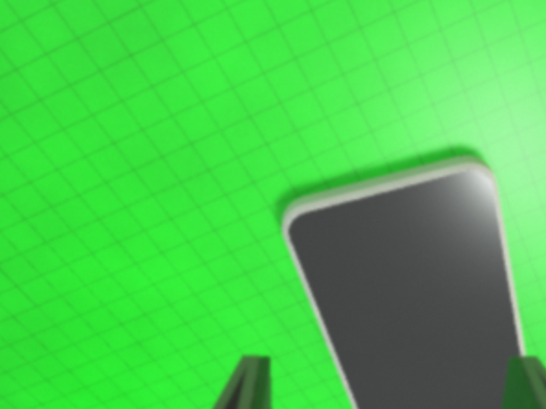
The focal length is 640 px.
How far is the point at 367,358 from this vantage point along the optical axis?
0.811 ft

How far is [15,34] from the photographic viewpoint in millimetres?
195

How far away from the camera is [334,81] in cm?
19.6

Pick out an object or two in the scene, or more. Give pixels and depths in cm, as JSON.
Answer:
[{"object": "phone", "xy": [414, 306], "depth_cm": 23.2}]

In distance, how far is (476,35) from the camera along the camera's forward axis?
0.19m

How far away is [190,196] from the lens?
0.726 ft

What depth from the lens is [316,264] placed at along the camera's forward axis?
0.734 ft

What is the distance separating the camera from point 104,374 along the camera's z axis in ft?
0.88

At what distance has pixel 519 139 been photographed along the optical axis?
0.665 feet
